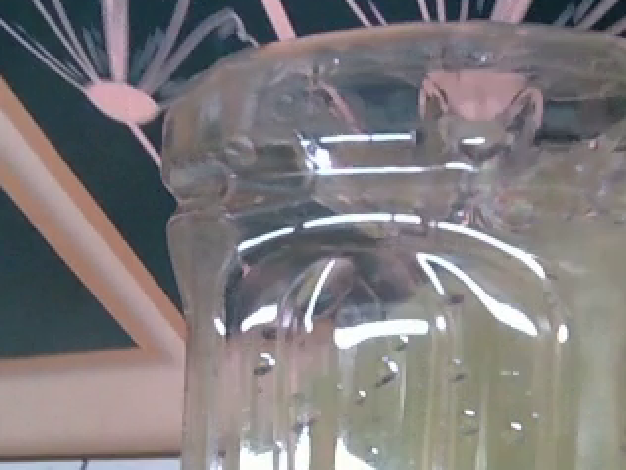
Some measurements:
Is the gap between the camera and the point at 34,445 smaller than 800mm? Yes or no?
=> yes
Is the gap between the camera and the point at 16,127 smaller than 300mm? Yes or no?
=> no
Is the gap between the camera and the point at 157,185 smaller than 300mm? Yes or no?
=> no
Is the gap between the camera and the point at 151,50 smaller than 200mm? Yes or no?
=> no
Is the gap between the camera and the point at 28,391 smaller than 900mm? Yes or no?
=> yes
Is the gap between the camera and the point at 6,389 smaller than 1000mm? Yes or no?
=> yes
